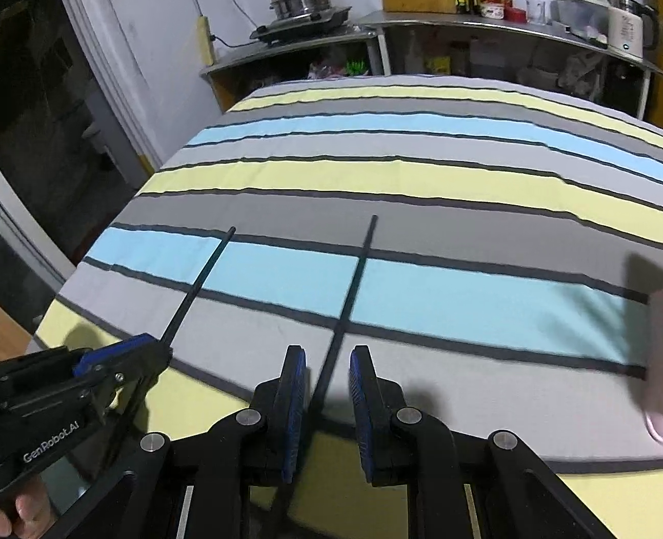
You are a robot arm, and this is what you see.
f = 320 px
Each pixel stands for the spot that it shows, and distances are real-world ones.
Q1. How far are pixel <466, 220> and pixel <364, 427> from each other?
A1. Approximately 15.4 cm.

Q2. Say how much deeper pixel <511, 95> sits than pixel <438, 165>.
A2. Approximately 7.8 cm.

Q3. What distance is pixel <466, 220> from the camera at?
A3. Approximately 19.0 cm.

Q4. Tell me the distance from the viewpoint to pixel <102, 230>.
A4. Approximately 169.2 cm.

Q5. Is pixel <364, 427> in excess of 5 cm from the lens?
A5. Yes.

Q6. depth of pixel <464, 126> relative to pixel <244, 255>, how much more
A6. Approximately 5.5 cm.

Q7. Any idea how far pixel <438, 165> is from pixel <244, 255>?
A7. Approximately 16.4 cm.

